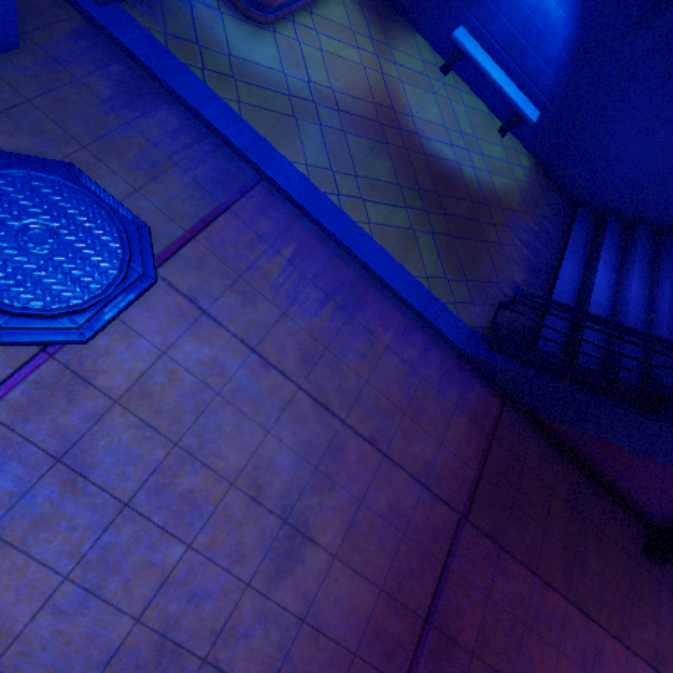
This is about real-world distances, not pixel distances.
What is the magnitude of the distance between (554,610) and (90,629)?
18.9ft

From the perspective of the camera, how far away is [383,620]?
5.05 m

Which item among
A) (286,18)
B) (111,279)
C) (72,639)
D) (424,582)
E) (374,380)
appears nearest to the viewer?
(72,639)

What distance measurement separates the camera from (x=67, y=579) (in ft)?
13.1

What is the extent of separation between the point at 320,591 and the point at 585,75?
10.7m

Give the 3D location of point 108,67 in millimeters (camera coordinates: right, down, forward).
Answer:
(-2829, -3360, 6371)

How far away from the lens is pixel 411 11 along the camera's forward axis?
10431mm

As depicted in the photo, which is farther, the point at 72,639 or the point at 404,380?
the point at 404,380

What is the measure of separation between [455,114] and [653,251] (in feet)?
17.7

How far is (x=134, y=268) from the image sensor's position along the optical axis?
5.32 m

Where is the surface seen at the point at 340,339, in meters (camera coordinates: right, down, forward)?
(0.08, 0.05, 6.36)

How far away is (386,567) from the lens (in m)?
5.33

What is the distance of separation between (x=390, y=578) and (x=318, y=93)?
7.40m

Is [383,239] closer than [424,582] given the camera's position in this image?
No

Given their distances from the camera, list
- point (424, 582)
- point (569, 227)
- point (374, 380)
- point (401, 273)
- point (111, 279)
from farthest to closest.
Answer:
point (569, 227) > point (401, 273) > point (374, 380) > point (424, 582) > point (111, 279)

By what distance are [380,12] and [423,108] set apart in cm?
241

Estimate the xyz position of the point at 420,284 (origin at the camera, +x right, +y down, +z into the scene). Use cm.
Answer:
(134, -79, 737)

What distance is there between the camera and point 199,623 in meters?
4.28

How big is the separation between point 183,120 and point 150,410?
4.00 m

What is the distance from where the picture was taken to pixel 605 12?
347 inches

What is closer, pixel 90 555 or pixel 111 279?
pixel 90 555

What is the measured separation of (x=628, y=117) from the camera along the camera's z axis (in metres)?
9.66

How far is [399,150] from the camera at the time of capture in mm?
8554
